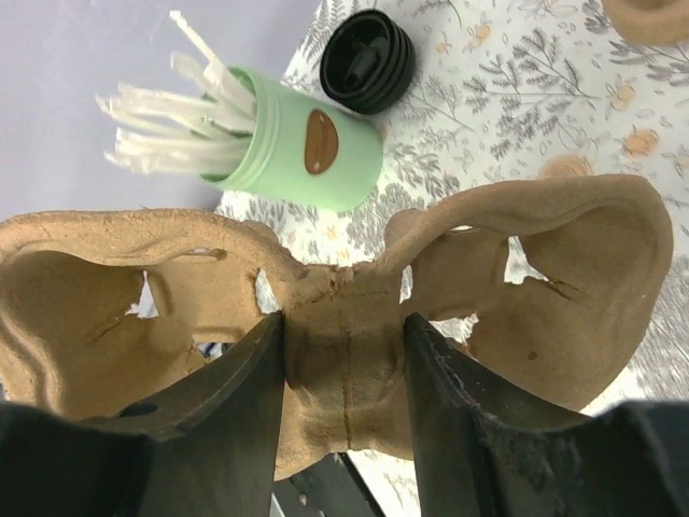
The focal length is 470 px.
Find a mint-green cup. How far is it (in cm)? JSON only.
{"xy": [310, 164], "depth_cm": 41.4}
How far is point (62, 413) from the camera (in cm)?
14.4
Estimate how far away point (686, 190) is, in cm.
30.3
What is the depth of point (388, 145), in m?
0.474
